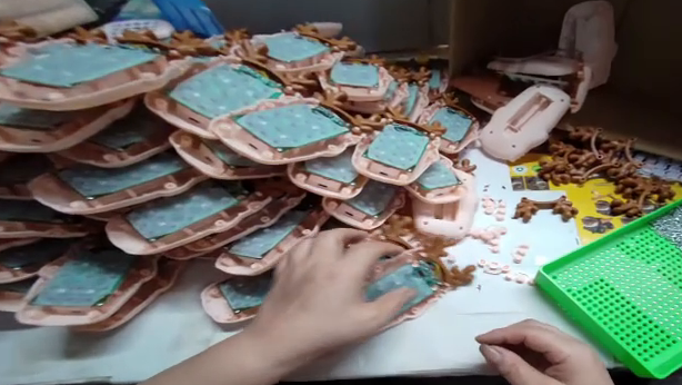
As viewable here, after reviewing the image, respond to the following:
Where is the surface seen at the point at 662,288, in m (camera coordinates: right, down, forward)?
(0.285, 0.104, 0.243)

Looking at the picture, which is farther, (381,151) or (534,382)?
(381,151)

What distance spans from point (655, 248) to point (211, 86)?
42.7 cm

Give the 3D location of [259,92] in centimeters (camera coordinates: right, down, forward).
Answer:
(-5.8, -10.2, 36.9)

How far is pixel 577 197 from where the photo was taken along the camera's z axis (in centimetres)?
36.3

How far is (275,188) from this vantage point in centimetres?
35.2

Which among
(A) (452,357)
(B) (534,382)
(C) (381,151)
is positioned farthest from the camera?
(C) (381,151)

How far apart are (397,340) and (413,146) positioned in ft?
0.774

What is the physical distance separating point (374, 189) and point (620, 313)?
276mm

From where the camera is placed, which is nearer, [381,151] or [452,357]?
[452,357]

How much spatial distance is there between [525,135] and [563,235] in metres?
0.165

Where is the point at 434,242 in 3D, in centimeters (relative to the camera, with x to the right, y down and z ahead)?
(7.8, 5.4, 30.8)

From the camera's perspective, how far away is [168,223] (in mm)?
334

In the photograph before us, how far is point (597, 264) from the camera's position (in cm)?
28.0

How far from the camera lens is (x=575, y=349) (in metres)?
0.175

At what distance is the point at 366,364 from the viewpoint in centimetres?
28.1

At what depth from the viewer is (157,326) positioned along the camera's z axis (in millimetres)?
361

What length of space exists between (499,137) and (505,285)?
0.237 metres

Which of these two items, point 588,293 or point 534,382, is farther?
point 588,293

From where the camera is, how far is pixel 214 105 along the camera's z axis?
342 millimetres

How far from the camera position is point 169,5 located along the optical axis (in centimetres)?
81.3

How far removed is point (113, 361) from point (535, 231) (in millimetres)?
411

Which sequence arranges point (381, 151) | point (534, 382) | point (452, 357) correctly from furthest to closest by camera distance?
1. point (381, 151)
2. point (452, 357)
3. point (534, 382)
